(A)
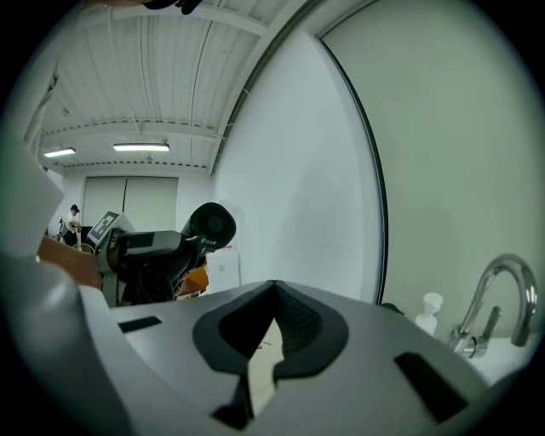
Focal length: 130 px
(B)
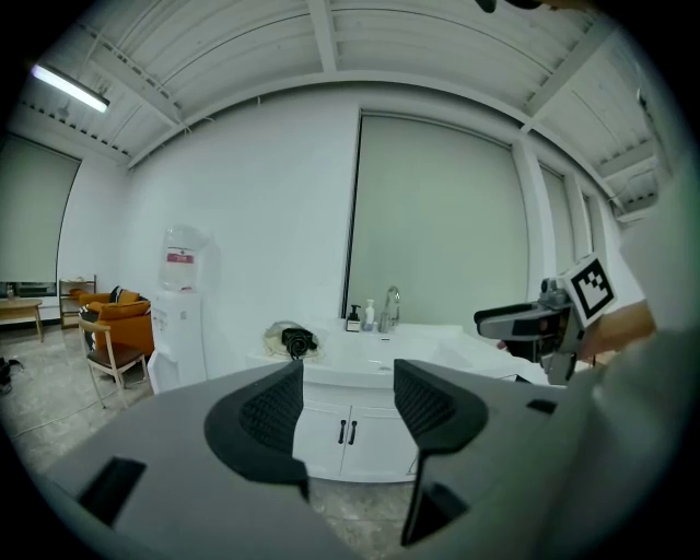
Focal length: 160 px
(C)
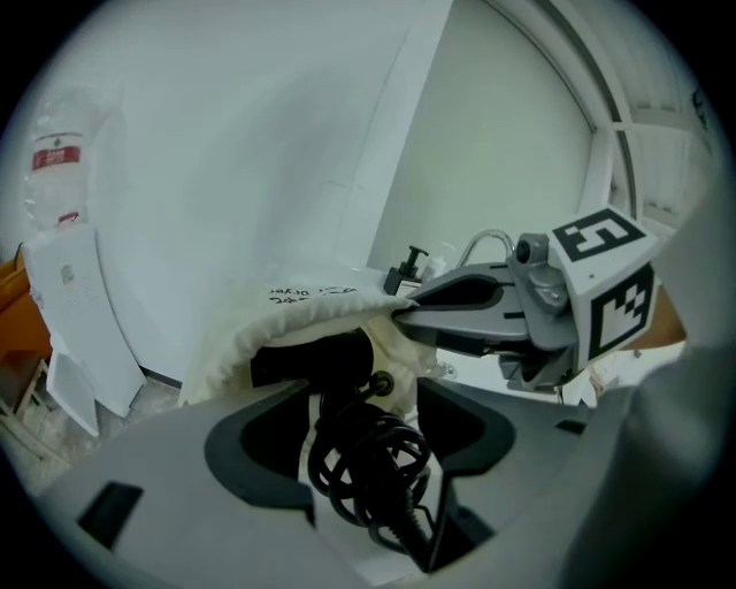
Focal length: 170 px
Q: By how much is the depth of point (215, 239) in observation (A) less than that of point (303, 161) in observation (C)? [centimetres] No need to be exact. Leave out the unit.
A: 16
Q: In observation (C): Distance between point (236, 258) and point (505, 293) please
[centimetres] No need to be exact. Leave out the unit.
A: 55
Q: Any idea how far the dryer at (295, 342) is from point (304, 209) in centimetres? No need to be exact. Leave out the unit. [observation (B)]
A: 82
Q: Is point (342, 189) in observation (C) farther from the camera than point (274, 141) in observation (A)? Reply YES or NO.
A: NO.
